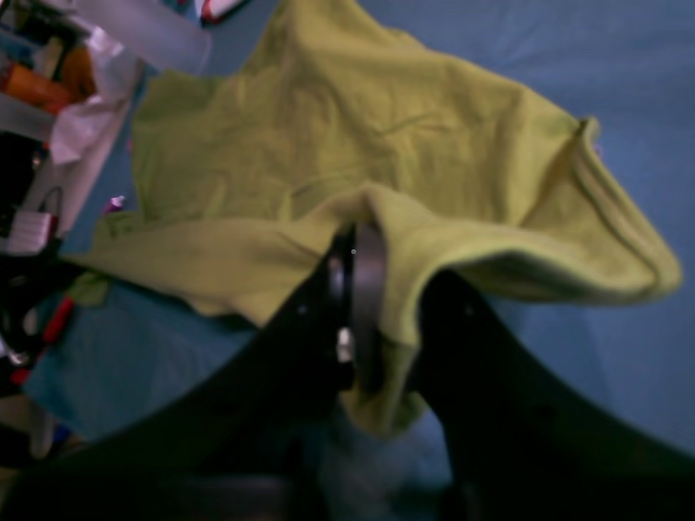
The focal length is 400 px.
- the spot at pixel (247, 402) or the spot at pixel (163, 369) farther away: the spot at pixel (163, 369)
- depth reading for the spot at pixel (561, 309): 18.5 centimeters
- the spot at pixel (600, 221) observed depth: 15.8 centimeters
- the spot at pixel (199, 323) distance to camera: 37.7 centimeters
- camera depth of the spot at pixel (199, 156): 43.2 centimeters
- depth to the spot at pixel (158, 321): 42.5 centimeters
